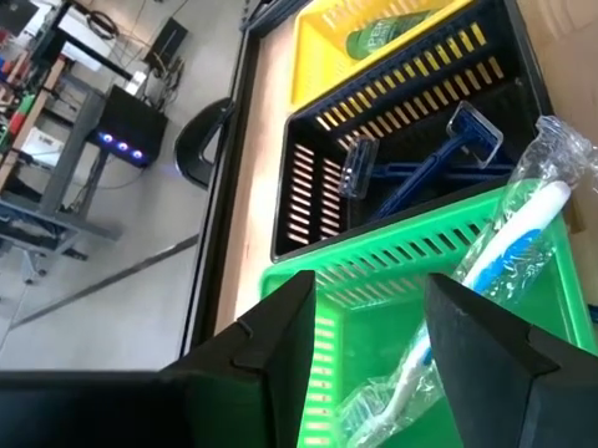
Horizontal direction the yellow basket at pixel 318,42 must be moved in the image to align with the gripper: right.
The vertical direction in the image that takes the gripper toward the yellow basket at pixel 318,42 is up.
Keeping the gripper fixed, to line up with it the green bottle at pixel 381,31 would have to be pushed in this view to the left.
